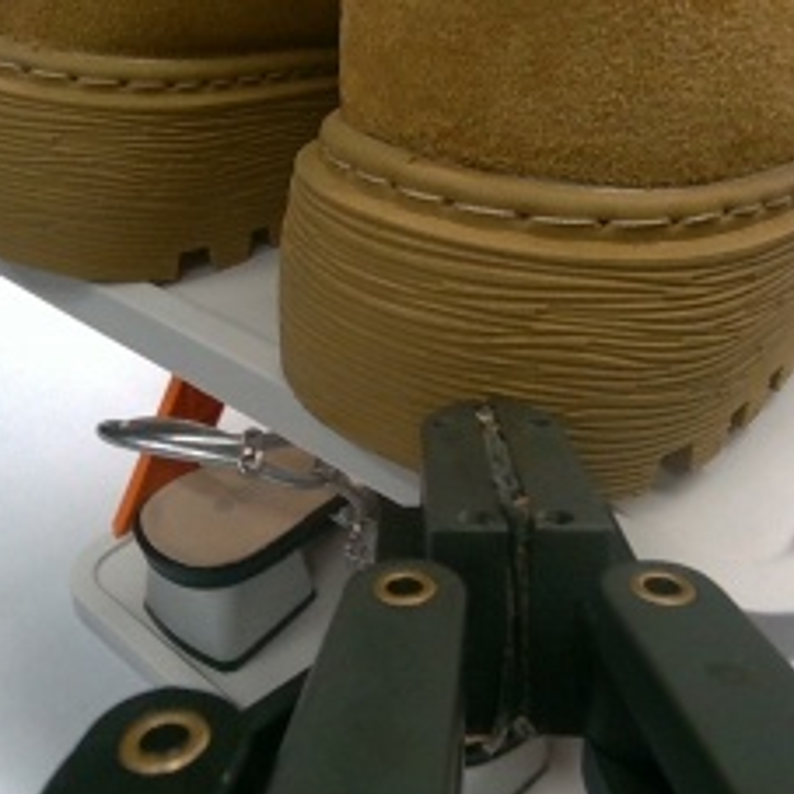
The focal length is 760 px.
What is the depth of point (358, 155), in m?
0.100
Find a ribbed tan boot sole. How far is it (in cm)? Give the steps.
Pixel: (613, 306)
Endpoints: (629, 189), (631, 489)
Apparent span = sqrt((631 - 629)^2 + (489 - 189)^2) = 300 px
Real span: about 4.0 cm
Depth = focal length * real span / apparent span = 760 * 4.0 / 300 = 10.1 cm
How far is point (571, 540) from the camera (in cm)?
7.5
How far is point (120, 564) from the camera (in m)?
0.313
